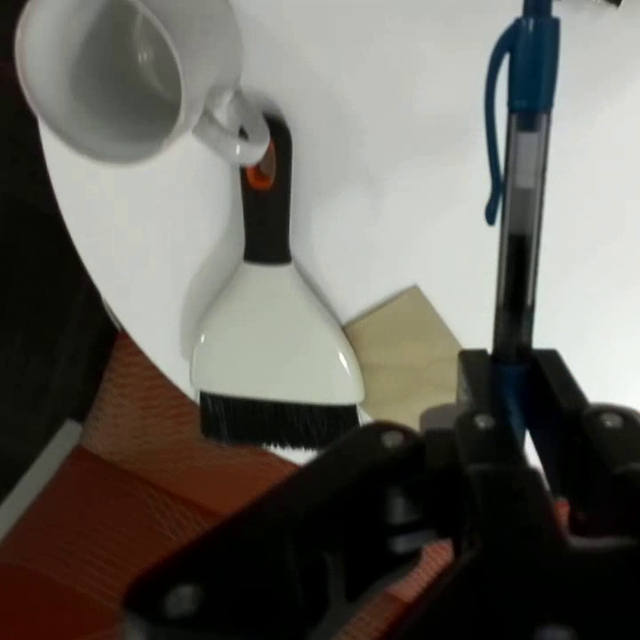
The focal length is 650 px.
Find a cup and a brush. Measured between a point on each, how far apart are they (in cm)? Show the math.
Cup: at (129, 63), depth ≈ 43.4 cm
Brush: at (275, 370), depth ≈ 54.2 cm
Difference across the image ≈ 22.6 cm
Depth difference = 54.2 - 43.4 = 10.8 cm
Distance = √(difference across the image² + depth difference²) = √(22.6² + 10.8²) = 25.0 cm
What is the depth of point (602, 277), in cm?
49.6
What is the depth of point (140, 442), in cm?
89.5
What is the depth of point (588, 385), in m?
0.55
